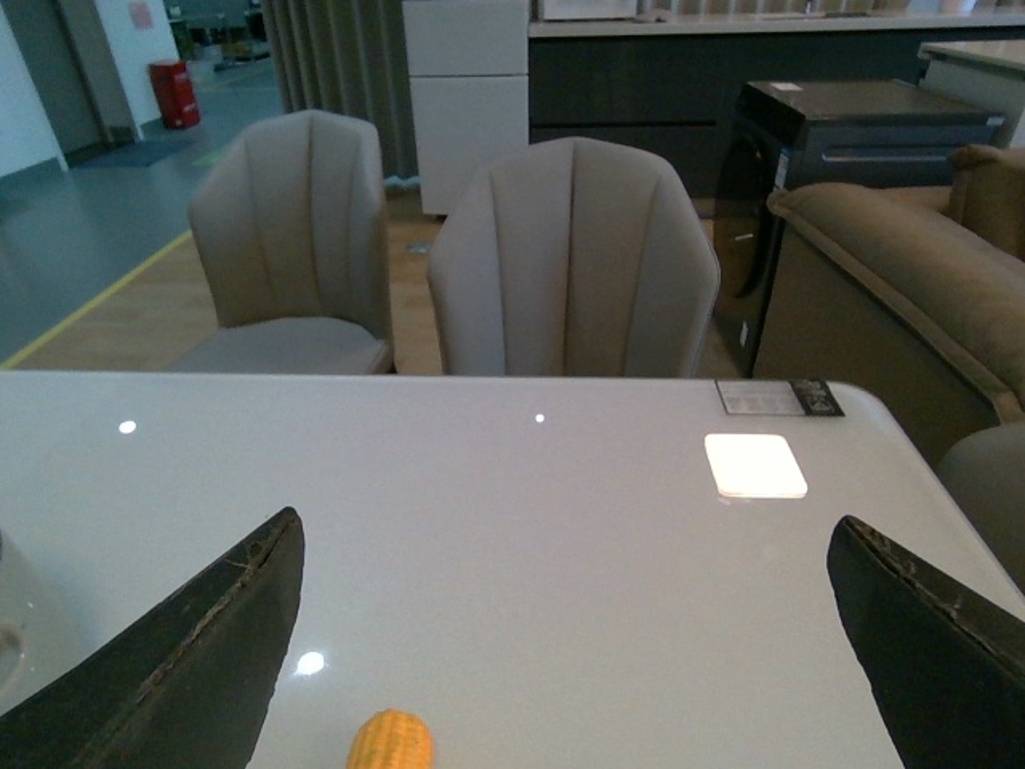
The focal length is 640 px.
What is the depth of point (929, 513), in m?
0.623
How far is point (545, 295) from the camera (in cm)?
104.0
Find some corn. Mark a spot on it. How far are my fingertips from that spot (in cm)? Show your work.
Where the fingertips would meet: at (563, 535), depth ≈ 10.0 cm
Corn: at (393, 742), depth ≈ 37.3 cm
Forward = object depth - fingertip depth = 37.3 - 10.0 = 27.3 cm
Right of the fingertips ≈ -7.8 cm
Down from the fingertips ≈ 18.4 cm
Distance = √(forward² + right² + down²) = √(27.3² + (-7.8)² + 18.4²) = 33.8 cm
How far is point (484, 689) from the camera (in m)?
0.465
